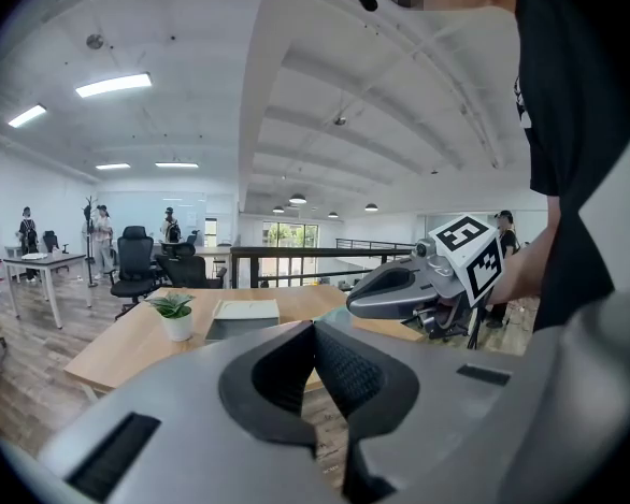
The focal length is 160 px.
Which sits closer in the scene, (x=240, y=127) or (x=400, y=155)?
(x=240, y=127)

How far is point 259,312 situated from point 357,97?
3475 mm

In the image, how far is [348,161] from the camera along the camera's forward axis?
4.895 meters

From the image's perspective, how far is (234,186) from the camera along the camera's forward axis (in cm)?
493.5

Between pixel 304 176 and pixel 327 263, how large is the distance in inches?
140.15

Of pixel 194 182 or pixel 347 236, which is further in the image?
pixel 347 236

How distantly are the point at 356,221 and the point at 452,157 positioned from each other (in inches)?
175.53

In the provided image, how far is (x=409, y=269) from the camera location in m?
0.206

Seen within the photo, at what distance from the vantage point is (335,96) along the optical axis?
2311 mm

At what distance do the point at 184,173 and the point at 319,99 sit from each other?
4.695m

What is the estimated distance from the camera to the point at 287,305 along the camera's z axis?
2.797ft

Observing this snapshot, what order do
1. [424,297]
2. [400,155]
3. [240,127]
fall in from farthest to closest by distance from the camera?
[400,155], [240,127], [424,297]

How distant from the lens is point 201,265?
1.323 m

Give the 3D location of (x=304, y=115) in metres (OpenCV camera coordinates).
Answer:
(-0.227, -3.073, 2.974)

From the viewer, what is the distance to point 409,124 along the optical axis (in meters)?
2.586

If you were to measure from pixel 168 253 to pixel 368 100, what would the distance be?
3.594m

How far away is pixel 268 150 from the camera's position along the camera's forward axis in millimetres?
4150

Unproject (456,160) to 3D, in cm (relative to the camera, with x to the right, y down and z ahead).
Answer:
(430.2, -271.7, 357.6)

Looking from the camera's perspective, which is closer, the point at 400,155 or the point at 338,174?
the point at 400,155

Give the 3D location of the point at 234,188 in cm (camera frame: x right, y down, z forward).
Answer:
(-273.0, -214.6, 496.3)

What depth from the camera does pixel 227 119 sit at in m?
2.821

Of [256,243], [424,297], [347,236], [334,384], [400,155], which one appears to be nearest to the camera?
[334,384]

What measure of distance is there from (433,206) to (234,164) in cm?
704.0
